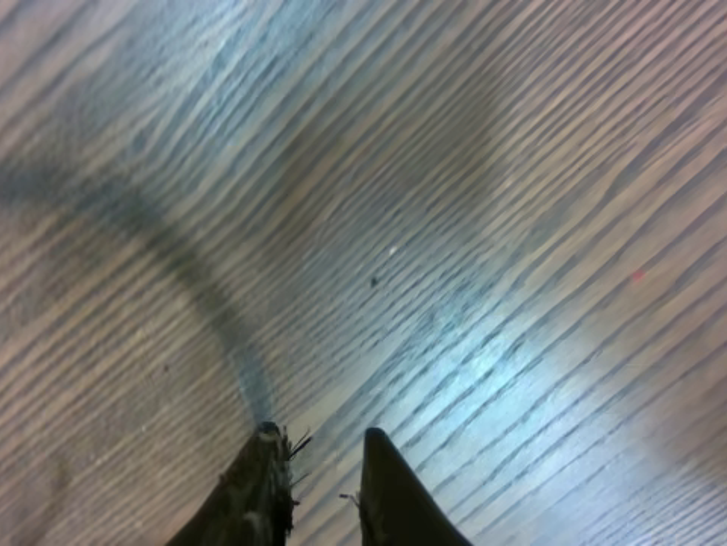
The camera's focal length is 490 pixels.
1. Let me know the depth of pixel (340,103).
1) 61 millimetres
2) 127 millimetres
2)
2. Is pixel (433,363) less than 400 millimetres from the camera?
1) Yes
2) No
1)
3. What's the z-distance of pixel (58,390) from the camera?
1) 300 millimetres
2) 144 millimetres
2)
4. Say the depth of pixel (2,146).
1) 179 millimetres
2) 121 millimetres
2)
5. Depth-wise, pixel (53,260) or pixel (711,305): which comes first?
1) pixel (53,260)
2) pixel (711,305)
1)
